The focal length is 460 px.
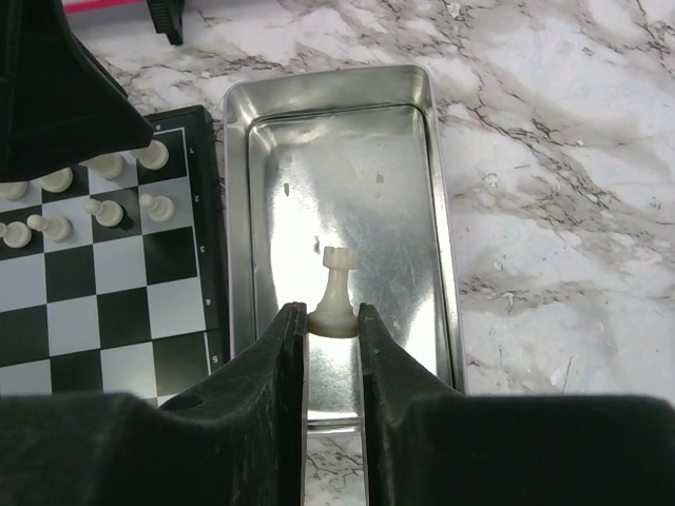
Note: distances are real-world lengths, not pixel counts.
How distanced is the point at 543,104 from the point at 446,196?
9.2 cm

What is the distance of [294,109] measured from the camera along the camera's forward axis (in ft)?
0.958

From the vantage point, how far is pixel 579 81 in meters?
0.286

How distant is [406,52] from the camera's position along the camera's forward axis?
0.990 ft

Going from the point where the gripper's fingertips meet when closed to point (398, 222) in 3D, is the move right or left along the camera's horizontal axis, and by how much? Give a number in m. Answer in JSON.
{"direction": "right", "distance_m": 0.038}

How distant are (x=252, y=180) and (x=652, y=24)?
0.277 m

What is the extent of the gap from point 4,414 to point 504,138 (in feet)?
0.967

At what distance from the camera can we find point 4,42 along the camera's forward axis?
15.4 cm

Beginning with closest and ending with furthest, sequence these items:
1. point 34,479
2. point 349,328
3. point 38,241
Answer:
point 34,479
point 349,328
point 38,241

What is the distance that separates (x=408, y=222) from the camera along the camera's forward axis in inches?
11.00

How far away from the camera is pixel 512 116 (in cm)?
28.7

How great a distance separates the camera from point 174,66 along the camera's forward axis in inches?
12.51

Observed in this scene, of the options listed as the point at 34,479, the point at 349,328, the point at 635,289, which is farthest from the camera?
the point at 635,289

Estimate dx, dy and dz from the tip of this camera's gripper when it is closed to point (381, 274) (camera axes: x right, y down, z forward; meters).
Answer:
(0.027, -0.007, 0.126)

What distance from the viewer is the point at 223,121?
0.307 meters

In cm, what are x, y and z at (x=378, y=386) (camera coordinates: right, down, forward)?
(0.7, 2.4, 8.0)

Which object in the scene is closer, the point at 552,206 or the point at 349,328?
the point at 349,328

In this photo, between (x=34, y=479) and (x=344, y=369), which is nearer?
(x=34, y=479)

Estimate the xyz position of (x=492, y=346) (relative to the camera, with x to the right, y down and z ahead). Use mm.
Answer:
(90, 55, 264)

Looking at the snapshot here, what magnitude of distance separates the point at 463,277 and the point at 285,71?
0.180 metres

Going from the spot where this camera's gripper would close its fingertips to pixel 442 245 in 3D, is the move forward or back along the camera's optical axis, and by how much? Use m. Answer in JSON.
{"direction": "forward", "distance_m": 0.124}

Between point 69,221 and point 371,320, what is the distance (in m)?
0.242

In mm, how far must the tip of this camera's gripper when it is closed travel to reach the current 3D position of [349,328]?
10

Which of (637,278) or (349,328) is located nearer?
(349,328)

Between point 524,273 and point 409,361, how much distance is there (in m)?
0.200

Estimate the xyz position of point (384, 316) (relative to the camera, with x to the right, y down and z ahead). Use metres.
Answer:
(0.028, 0.038, 0.270)

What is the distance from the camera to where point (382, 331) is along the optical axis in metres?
0.115
